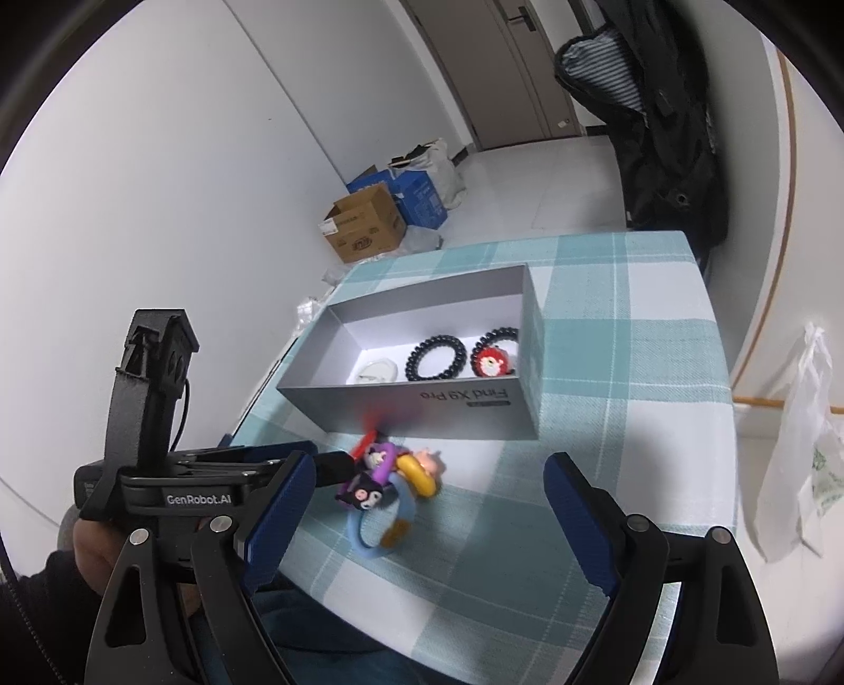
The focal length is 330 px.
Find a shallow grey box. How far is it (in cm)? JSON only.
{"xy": [382, 324], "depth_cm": 28.8}
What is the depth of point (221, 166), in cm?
78.9
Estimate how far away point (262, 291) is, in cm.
103.5
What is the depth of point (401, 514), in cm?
16.7
